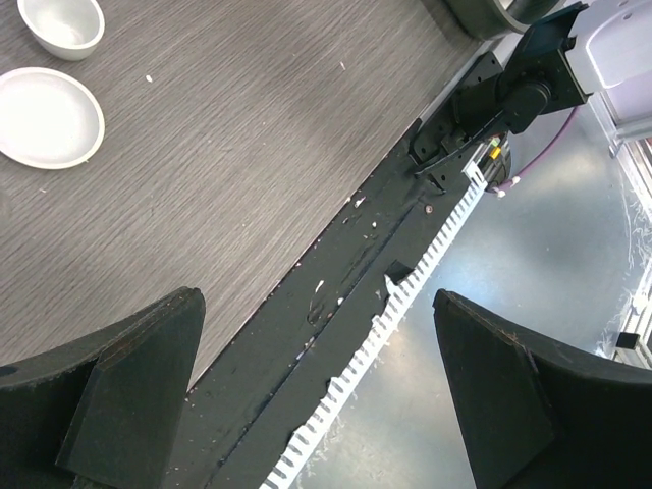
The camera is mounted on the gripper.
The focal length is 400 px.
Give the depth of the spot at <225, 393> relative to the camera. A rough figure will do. It's roughly 33cm from the lens.
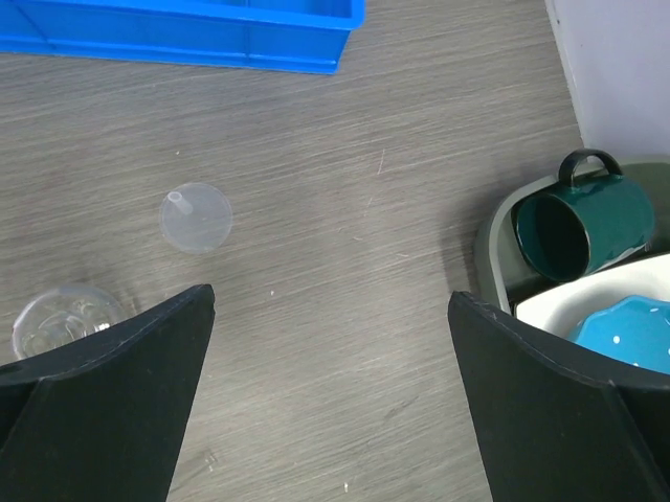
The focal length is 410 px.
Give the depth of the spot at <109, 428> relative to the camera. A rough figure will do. It's roughly 8cm from the lens.
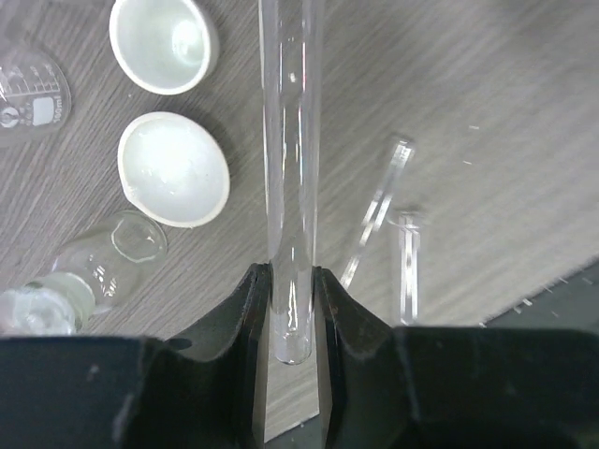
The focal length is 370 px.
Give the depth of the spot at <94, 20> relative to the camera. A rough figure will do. It's roughly 19cm from the lens.
